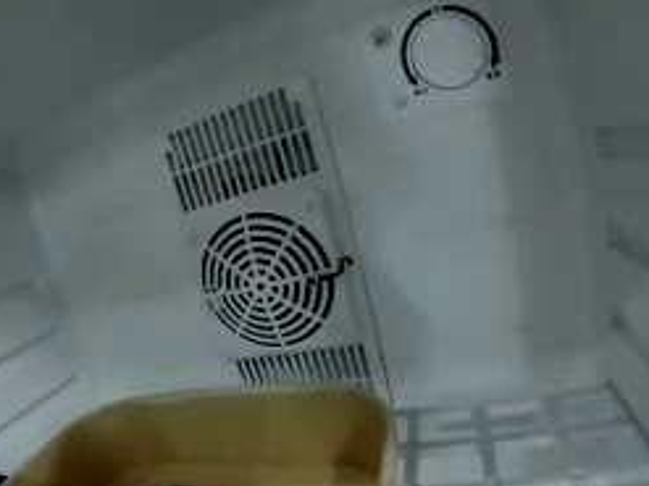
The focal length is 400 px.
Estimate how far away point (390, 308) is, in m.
0.21
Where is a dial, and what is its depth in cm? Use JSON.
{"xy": [445, 51], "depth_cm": 16.2}
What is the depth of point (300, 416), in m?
0.14
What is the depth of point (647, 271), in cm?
11.7
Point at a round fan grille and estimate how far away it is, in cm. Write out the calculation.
Location: (274, 279)
Endpoints: (212, 233), (324, 325)
Size in the image = √((324 - 212)² + (325 - 233)²) = 145 px
True size ≈ 8.1 cm
Distance = focal length × true size / size in the image = 400 × 8.1 / 145 = 22.3 cm
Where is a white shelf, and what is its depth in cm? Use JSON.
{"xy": [542, 445], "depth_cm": 15.7}
